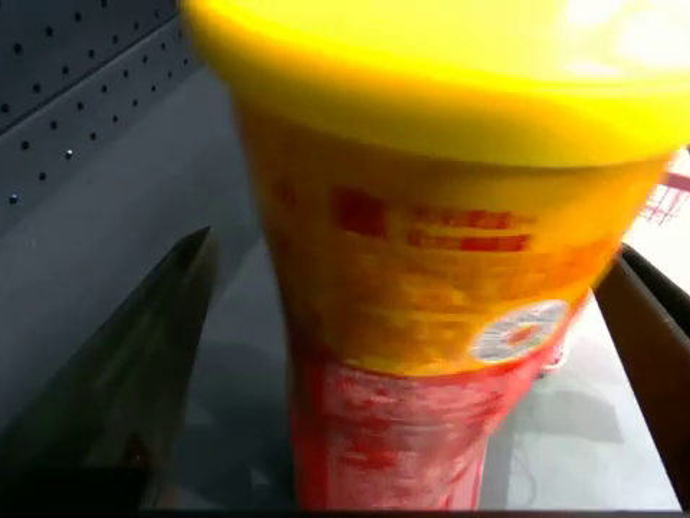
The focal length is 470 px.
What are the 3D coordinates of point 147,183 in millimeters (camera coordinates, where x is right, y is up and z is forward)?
(-148, 57, 363)

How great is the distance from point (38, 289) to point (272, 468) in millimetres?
187

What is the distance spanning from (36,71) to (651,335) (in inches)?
14.64

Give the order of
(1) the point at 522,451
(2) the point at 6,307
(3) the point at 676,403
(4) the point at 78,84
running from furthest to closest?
(4) the point at 78,84, (2) the point at 6,307, (1) the point at 522,451, (3) the point at 676,403

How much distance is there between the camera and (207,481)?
0.217 metres

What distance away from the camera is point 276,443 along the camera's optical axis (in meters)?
0.229

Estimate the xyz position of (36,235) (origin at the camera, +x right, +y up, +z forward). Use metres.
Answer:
(-0.206, 0.016, 0.325)

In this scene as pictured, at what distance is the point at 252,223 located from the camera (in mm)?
331

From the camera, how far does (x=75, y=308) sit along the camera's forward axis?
11.27 inches

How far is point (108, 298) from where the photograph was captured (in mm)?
291

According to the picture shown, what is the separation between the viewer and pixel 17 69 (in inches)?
12.02

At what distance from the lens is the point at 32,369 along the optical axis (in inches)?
10.25

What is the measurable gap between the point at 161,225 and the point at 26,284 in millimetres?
86

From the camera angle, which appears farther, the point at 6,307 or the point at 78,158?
the point at 78,158

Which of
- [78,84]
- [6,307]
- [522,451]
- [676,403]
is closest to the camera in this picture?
[676,403]

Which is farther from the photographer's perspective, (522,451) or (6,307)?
(6,307)

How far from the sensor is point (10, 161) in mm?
312

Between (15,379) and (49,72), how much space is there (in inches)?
7.96

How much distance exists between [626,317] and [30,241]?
349mm

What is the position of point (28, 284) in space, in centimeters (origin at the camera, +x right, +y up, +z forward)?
(-19.4, -1.6, 29.8)

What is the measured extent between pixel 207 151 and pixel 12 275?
6.38 inches

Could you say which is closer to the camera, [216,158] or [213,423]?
[213,423]

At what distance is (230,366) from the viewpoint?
0.848ft
